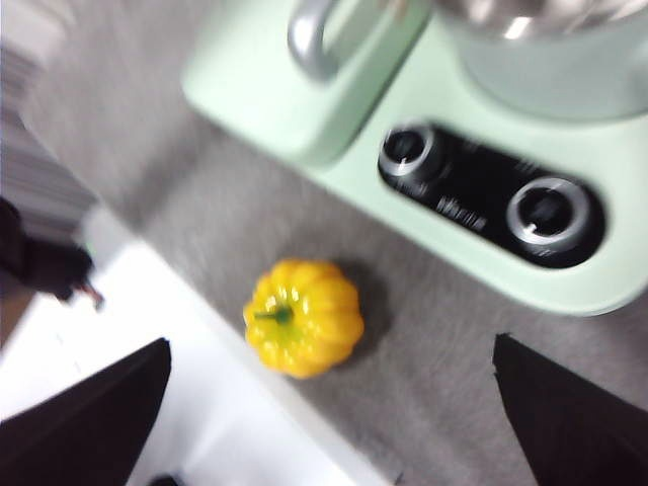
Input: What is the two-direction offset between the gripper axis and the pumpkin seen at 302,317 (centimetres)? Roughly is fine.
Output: 2 centimetres to the left and 8 centimetres down
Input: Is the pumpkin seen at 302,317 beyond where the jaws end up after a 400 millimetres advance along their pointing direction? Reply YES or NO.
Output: NO
